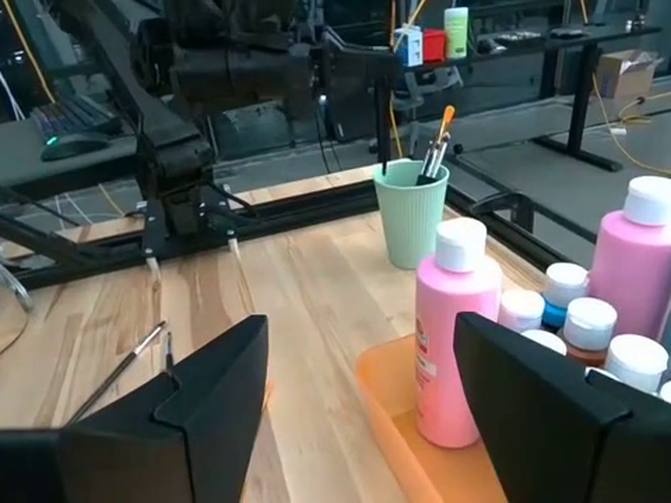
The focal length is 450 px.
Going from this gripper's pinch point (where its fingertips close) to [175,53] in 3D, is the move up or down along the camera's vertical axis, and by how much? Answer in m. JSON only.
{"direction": "up", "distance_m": 0.199}

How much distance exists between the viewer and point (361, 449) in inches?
12.85

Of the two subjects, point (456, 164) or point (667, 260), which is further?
point (456, 164)

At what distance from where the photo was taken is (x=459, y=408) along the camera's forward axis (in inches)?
11.67

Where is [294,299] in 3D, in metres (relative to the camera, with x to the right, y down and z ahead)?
(-0.045, 0.053, 0.495)

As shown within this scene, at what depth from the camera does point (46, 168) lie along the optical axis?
817 millimetres

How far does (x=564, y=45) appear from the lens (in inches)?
93.62

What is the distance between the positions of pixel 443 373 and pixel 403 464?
0.060m

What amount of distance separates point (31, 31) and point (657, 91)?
16.939 ft

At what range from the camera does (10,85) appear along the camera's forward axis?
2.903 meters

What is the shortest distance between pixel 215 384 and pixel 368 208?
2.001 ft

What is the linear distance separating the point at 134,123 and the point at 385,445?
1.548 feet

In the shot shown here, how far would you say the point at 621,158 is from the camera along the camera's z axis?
2.946 meters

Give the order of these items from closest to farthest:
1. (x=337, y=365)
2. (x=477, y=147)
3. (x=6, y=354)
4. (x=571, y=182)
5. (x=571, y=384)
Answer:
1. (x=571, y=384)
2. (x=337, y=365)
3. (x=6, y=354)
4. (x=571, y=182)
5. (x=477, y=147)

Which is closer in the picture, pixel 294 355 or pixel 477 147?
pixel 294 355

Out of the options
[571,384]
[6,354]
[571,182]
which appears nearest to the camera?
[571,384]

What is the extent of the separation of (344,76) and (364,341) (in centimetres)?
24.4

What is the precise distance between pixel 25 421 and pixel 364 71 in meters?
0.423

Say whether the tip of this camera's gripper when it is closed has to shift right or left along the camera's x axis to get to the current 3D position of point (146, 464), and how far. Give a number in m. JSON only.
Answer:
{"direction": "left", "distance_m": 0.029}

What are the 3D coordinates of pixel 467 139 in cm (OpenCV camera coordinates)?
(103.3, -88.2, 356.2)

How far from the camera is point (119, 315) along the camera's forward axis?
499 mm

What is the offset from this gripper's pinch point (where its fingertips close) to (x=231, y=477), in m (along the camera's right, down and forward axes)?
(-0.026, 0.020, -0.033)

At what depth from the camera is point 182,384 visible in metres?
0.069

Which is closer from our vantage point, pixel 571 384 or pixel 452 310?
pixel 571 384

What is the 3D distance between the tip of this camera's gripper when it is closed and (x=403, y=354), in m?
0.231

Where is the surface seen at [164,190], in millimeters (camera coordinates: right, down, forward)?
(-213, -76, 557)

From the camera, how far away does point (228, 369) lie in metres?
0.074
